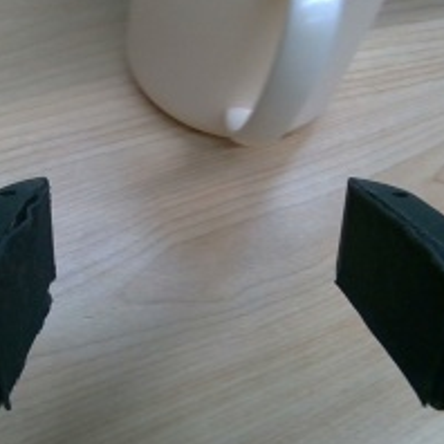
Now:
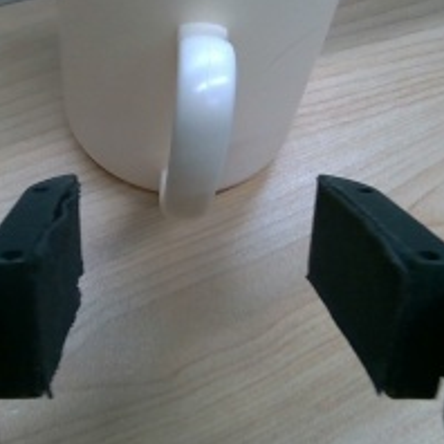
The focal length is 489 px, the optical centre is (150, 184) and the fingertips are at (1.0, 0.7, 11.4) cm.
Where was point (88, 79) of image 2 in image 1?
[169, 16]
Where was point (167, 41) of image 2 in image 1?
out of view
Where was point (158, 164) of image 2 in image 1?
[222, 104]
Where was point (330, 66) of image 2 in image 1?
[366, 40]
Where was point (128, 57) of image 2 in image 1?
out of view
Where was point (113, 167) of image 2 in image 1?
[174, 109]
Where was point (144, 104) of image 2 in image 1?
[224, 39]
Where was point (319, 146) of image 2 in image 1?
[358, 109]
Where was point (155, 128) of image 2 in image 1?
[232, 66]
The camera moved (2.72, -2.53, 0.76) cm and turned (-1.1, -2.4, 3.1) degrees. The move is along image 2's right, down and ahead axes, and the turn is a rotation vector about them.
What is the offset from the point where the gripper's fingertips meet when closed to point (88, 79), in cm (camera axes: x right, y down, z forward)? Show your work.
Match in image 1: (169, 16)
Lens distortion: small
Without the rotation = (169, 16) rotated by (1.1, 2.4, -3.1) degrees = (180, 4)
Shift in x = 180 - 88 = 92 px
Pixels from centre = 180 - 150 = 30 px
Depth = (focal length * move right - pixels from centre * move ahead) / shift = (489 * 2.72 - 30 * 0.76) / 92 = (1330.08 - 22.8) / 92 = 1307.28 / 92 = 14.2 cm
Right of the camera = (x - centre x) * depth / focal length = (88 - 150) * 14.2 / 489 = -1.8 cm
Down from the camera = (y - centre y) * depth / focal length = (79 - 184) * 14.2 / 489 = -3.0 cm
From the fingertips = (right, down, depth) - fingertips = (-1.8, -3.0, 14.2) - (1.0, 0.7, 11.4) = (-2.8, -3.7, 2.8) cm
Would the fingertips close on that exact spot? no
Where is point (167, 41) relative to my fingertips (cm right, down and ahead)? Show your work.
Match in image 1: out of view, so can't triangulate
Depth by eye ~ 12.0 cm
Right of the camera = (x - centre x) * depth / focal length = (167 - 150) * 12.0 / 489 = 0.4 cm
Down from the camera = (y - centre y) * depth / focal length = (41 - 184) * 12.0 / 489 = -3.5 cm
From the fingertips = (right, down, depth) - fingertips = (0.4, -3.5, 12.0) - (1.0, 0.7, 11.4) = (-0.6, -4.2, 0.6) cm
Would the fingertips close on that exact spot? no
